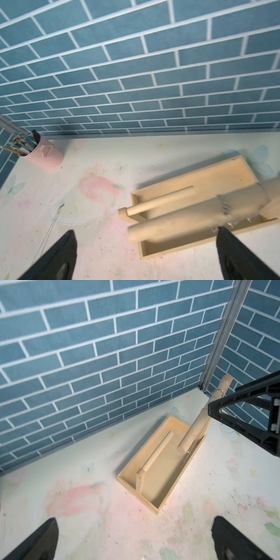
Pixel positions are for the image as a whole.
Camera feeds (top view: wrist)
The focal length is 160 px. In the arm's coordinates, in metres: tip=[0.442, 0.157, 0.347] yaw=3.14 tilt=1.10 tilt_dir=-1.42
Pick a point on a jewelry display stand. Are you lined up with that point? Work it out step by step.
Jewelry display stand: pixel (185, 218)
Where the gripper would land if lowered straight down: (185, 257)
Offset right in the image ≈ 0.022 m
Offset up in the image ≈ 0.027 m
Image right, in the arm's axes = (cos(yaw), sin(yaw)) = (cos(3.14), sin(3.14)) = (-1.000, 0.002)
Image up, in the arm's axes = (-sin(yaw), cos(yaw)) = (-0.002, -1.000)
Move = offset right × image right + offset up × image up = 0.022 × (-1.000, 0.002) + 0.027 × (-0.002, -1.000) = (-0.022, -0.027) m
Goal = tip + move = (0.442, 0.157) + (-0.022, -0.027) = (0.420, 0.130) m
Length of the move = √((-0.022)² + (-0.027)²) = 0.035 m
Lined up (within 0.02 m)? 0.035 ≥ 0.02, so no
